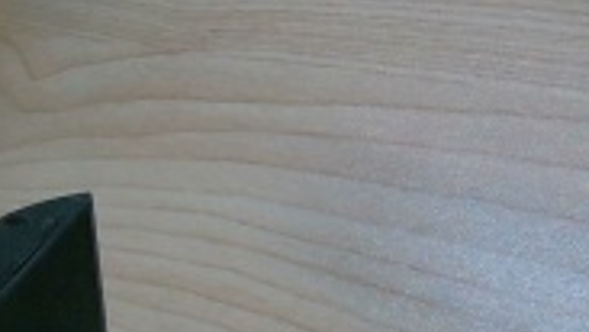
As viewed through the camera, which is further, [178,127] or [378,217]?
[178,127]

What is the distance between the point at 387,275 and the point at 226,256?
3.8cm

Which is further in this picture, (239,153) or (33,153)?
(33,153)

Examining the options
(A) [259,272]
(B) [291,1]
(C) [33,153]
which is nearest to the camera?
(A) [259,272]

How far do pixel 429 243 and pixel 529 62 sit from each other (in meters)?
0.04

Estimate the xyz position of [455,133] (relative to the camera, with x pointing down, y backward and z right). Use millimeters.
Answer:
(-6, -132, 31)

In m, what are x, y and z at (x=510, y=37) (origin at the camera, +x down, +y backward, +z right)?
(-0.025, -0.134, 0.042)

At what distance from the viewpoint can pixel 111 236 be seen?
0.559ft

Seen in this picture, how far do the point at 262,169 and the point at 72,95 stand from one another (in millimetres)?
76

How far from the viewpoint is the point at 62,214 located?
0.294 feet

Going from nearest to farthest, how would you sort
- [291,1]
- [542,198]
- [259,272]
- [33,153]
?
[542,198]
[259,272]
[291,1]
[33,153]

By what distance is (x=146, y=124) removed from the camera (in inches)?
7.07

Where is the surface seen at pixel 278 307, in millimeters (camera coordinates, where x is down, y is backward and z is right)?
(28, -138, -3)

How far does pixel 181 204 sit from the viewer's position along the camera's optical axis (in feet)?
0.53

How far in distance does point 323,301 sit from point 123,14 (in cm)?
11.3

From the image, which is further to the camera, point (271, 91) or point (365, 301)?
point (271, 91)

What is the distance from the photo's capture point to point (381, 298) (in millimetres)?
127

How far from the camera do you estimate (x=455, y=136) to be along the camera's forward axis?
13.2 centimetres

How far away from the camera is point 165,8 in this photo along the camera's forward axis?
19.5 centimetres

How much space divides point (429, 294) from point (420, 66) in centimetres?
4.8

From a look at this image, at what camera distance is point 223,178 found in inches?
6.25

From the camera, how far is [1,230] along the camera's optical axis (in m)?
0.09
